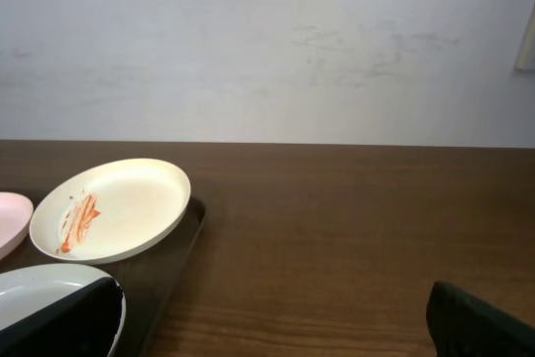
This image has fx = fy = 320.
Question: Exercise: find the lateral displacement from the fingertips to the white plate at (x=113, y=209). I need it in cm. Digits only. Count right as positive.
Answer: -20.7

